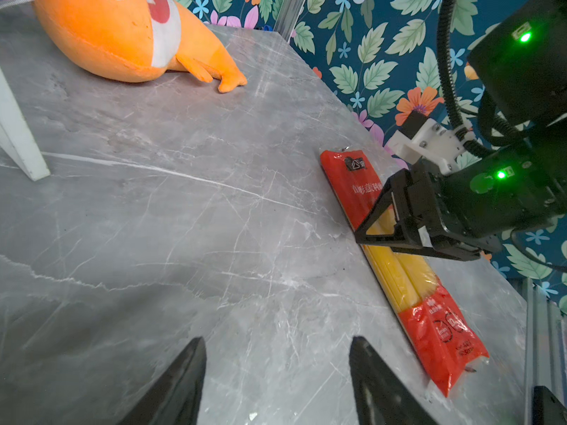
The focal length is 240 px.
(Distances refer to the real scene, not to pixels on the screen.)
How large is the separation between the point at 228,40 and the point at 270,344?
1.548 feet

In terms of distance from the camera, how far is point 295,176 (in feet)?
1.062

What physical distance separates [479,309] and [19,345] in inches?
19.42

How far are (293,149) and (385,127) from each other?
29.8cm

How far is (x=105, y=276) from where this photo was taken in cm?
17.5

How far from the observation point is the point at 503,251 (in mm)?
471

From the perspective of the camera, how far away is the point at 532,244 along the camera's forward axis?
0.438 meters

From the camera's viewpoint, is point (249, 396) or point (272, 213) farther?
point (272, 213)

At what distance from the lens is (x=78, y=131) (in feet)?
0.736

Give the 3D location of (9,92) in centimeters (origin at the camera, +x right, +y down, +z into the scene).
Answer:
(-16.1, -6.6, 13.8)

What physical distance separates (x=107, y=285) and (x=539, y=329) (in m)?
0.591

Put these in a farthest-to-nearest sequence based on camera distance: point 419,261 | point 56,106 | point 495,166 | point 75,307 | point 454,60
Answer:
point 454,60 → point 419,261 → point 56,106 → point 495,166 → point 75,307

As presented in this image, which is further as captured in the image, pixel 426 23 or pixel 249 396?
pixel 426 23

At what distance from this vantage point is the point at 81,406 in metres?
0.138

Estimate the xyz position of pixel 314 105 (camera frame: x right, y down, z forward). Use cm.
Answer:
(5.7, -18.8, 44.9)

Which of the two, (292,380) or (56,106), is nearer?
(292,380)

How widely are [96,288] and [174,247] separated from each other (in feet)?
0.195

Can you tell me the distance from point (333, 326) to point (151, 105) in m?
0.307

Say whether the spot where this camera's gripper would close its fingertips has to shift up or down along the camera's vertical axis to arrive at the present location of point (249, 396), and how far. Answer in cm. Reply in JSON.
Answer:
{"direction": "down", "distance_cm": 7.7}

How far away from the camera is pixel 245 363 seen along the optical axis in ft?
0.609

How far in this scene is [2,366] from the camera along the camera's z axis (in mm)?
133

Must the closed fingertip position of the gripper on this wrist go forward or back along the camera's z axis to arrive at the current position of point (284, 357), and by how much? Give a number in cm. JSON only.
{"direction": "forward", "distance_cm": 10.7}

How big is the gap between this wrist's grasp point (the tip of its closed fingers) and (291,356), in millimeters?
127

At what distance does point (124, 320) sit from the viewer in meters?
0.167

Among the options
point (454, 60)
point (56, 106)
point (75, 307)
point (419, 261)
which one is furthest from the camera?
point (454, 60)

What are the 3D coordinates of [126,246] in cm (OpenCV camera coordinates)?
(-12.8, 2.6, 19.2)

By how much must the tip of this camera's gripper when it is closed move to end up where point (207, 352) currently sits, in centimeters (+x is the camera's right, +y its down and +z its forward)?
(-5.5, 4.8, 8.5)
